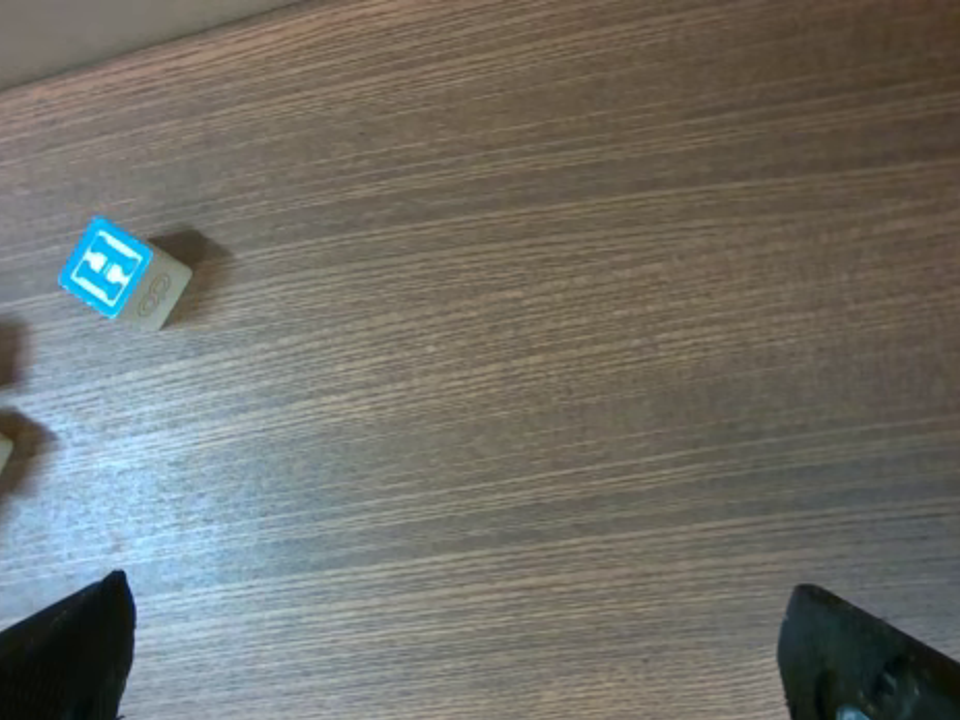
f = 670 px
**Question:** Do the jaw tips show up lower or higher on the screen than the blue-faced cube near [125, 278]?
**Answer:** lower

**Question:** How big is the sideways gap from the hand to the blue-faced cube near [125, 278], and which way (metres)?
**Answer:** 0.125 m to the left

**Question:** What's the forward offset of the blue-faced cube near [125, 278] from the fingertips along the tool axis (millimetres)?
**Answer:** 169 mm

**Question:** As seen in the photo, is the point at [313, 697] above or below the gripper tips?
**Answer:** below

